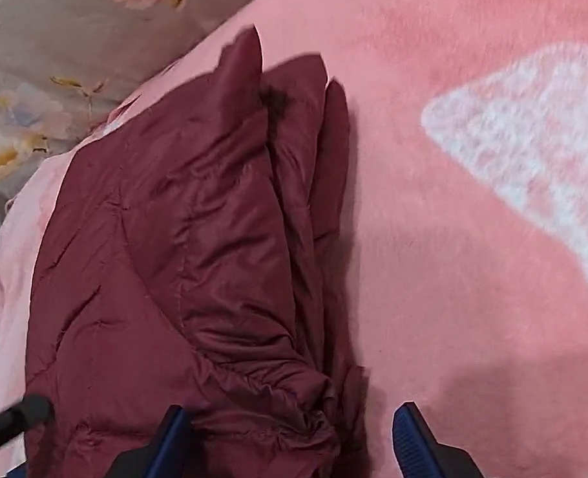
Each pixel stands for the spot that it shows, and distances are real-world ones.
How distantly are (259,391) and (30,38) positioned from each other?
80.6 centimetres

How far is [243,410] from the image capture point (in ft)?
0.389

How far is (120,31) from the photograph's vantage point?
63.2cm

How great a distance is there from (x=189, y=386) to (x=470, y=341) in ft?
0.317

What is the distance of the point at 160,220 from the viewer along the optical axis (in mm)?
164

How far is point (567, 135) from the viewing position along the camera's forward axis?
135mm

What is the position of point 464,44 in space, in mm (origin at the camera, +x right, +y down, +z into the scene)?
(102, -125, 211)

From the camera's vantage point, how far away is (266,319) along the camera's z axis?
0.132 m

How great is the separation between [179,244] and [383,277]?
3.29 inches

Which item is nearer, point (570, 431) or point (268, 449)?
point (570, 431)

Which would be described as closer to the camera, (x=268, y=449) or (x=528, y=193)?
(x=268, y=449)

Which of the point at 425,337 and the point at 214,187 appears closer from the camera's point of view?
the point at 425,337

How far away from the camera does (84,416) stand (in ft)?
0.502

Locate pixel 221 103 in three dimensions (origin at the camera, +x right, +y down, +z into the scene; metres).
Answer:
(-0.032, -0.062, 0.171)

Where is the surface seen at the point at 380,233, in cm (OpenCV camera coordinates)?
(3.8, -0.3, 17.6)

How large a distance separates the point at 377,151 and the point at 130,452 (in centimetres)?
18.2

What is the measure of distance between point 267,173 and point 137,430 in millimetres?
114

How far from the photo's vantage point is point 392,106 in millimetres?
222

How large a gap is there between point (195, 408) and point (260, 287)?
0.047m

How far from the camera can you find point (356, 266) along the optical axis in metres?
0.175

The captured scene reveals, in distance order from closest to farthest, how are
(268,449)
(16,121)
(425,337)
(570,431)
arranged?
(570,431)
(268,449)
(425,337)
(16,121)

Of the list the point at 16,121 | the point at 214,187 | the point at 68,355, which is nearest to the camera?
the point at 214,187

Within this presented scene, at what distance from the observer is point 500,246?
0.437 feet
